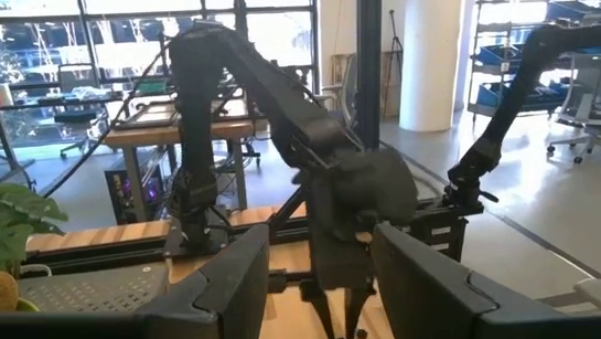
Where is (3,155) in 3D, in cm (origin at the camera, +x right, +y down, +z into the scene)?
(-305.9, -14.8, 359.4)

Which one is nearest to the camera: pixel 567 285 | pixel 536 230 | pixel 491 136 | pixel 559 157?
pixel 491 136

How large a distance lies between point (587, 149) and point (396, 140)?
1922mm

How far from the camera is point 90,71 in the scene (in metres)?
3.726

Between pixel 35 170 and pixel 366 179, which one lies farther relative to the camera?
pixel 35 170

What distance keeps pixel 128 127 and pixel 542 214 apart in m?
2.869

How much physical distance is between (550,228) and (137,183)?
8.780 feet

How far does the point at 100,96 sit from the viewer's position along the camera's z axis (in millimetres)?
3572

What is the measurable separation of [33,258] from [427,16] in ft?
14.335

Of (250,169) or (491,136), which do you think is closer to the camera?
(491,136)

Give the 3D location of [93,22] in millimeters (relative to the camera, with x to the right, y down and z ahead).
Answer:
(-2126, -1504, 3627)

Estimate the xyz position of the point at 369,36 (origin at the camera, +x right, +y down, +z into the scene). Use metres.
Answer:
(0.125, -0.238, 0.649)

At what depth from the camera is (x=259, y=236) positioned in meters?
0.093

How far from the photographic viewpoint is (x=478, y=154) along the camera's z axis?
30.20 inches

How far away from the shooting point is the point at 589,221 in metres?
2.510

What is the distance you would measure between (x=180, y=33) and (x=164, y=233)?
465 millimetres

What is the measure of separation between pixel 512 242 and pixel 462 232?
72.22 inches

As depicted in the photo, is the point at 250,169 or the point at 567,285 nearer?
the point at 567,285

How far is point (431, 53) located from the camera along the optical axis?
420.5cm

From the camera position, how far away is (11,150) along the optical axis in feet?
11.758

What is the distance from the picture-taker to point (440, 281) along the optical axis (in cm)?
7.0

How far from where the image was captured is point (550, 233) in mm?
2395

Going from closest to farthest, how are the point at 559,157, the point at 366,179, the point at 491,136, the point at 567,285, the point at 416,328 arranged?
the point at 416,328 → the point at 366,179 → the point at 491,136 → the point at 567,285 → the point at 559,157
